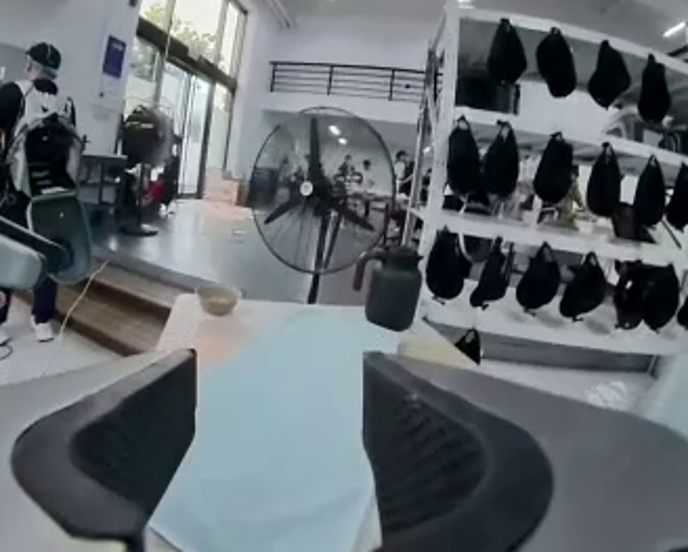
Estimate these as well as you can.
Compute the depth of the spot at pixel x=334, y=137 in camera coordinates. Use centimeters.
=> 136.5 cm
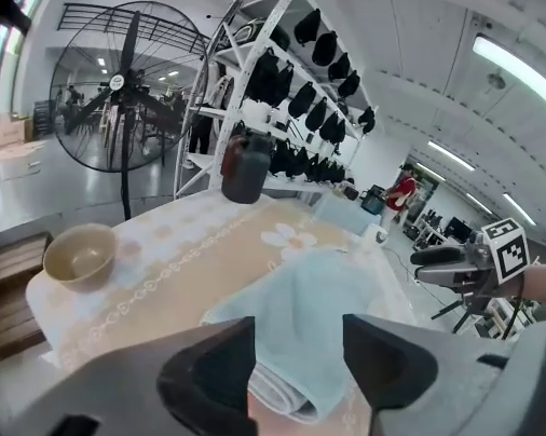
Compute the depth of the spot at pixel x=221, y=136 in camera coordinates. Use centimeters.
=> 81.7 cm
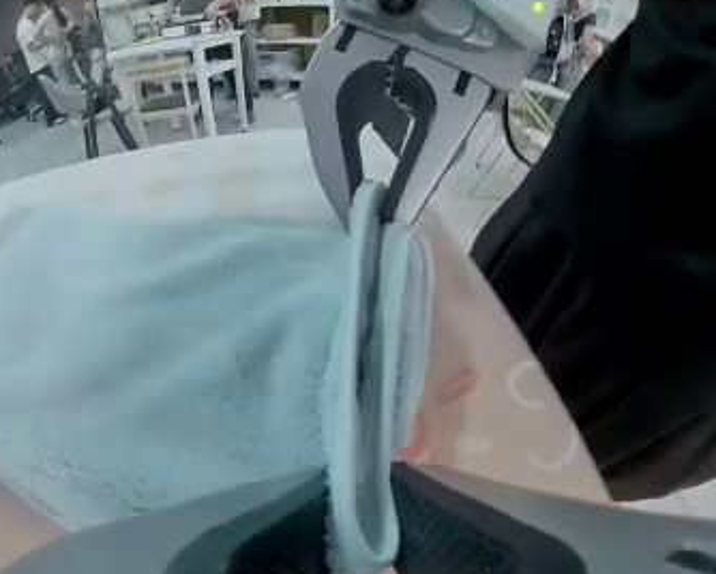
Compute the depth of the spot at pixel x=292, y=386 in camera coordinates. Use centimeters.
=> 14.1 cm
